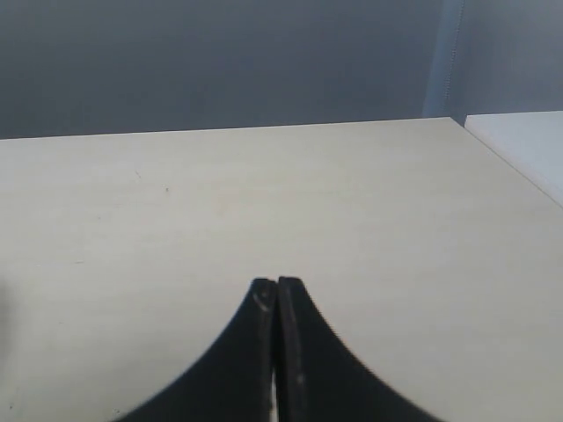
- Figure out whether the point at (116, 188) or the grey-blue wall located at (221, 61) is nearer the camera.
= point at (116, 188)
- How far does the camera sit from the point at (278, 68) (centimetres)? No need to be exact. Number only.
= 90
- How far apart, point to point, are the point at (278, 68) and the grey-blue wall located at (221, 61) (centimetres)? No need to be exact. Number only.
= 12
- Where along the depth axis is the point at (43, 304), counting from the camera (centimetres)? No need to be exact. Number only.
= 35
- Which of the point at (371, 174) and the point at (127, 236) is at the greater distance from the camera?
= point at (371, 174)
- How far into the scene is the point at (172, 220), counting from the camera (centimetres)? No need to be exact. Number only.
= 44
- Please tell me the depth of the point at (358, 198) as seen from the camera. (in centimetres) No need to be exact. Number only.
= 47
